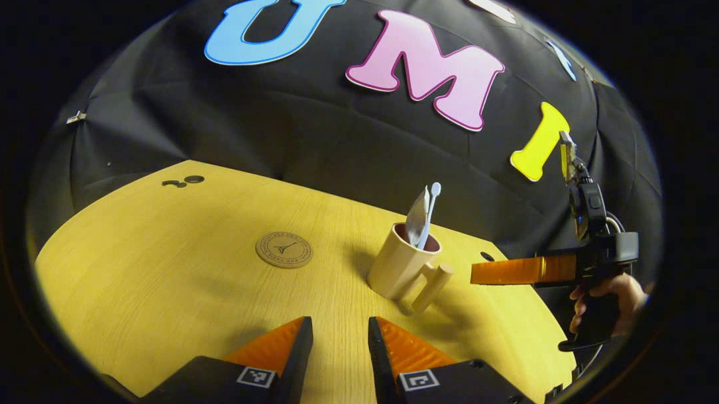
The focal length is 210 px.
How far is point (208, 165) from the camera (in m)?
0.507
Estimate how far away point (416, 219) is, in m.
0.264
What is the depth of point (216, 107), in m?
0.378
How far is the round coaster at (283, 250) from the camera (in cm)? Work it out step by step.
Actual span ~ 8.9 cm
Opposite edges: (256, 250), (312, 250)
Span in pixels = 312 - 256 = 56 px
Distance = focal length * actual span / span in pixels = 210 * 8.9 / 56 = 33.4 cm
